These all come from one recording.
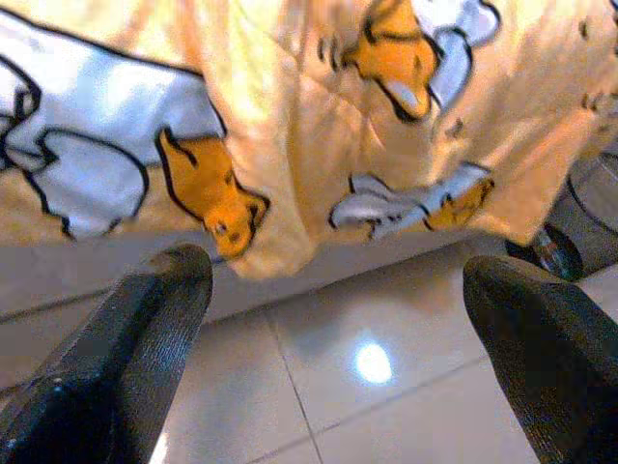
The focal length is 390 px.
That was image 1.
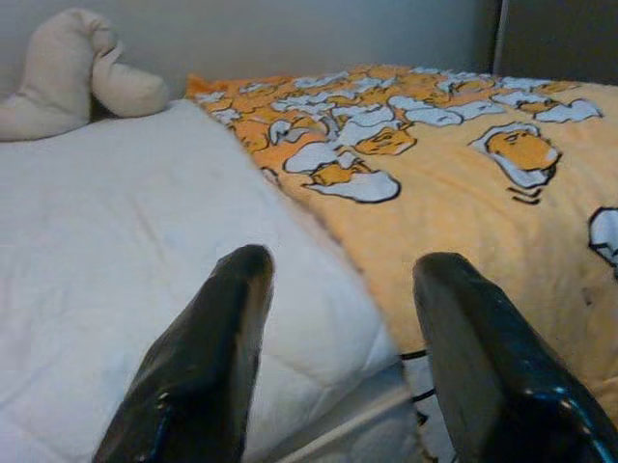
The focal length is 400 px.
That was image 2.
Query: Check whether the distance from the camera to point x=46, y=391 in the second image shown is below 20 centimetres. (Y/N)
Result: N
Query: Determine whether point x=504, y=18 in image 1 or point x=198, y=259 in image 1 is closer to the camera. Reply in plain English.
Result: Of point x=504, y=18 in image 1 and point x=198, y=259 in image 1, the camera is closer to point x=198, y=259 in image 1.
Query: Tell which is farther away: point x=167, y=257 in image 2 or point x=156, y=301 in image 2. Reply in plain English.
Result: Depth comparison of point x=167, y=257 in image 2 and point x=156, y=301 in image 2: the farther is point x=167, y=257 in image 2.
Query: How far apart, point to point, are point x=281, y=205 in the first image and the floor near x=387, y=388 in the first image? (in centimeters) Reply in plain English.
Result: Straight-line distance, point x=281, y=205 in the first image to the floor near x=387, y=388 in the first image: 55.6 centimetres.
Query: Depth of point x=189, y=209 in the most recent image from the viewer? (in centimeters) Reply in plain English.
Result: Point x=189, y=209 in the most recent image sits 59.4 centimetres from the camera.
